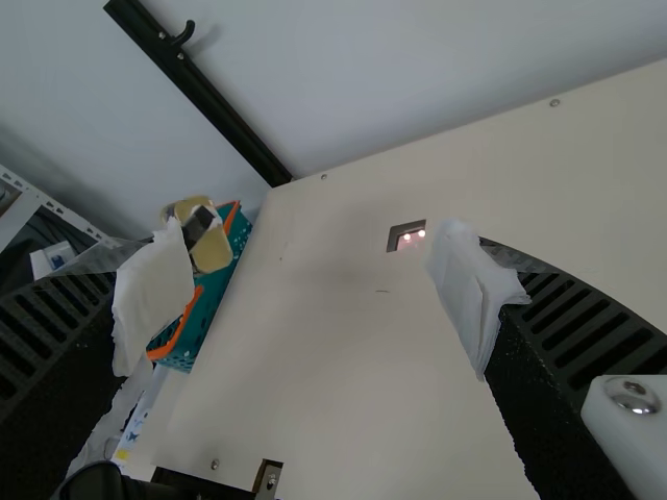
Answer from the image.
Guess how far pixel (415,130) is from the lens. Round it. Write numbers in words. seventy-nine centimetres
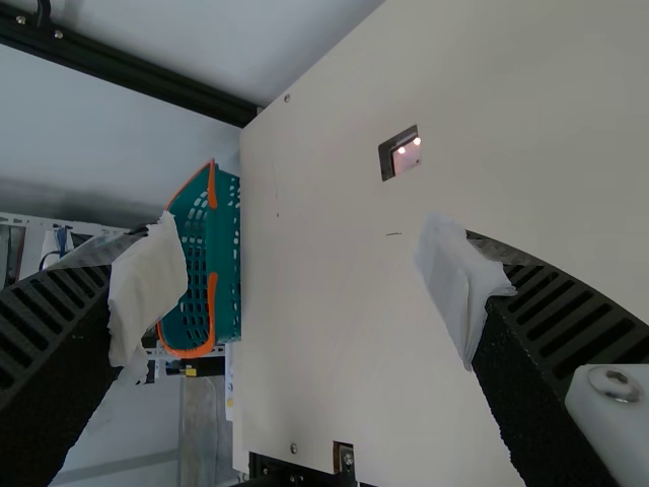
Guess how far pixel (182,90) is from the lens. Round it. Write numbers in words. seventy-one centimetres
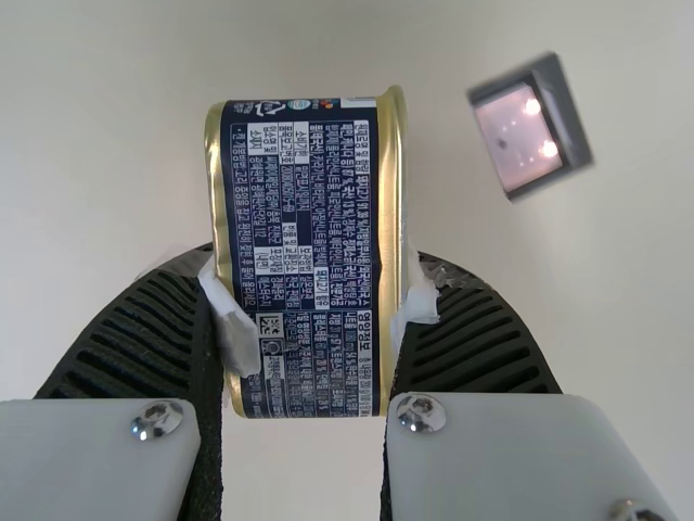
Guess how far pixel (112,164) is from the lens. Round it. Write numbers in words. twenty centimetres
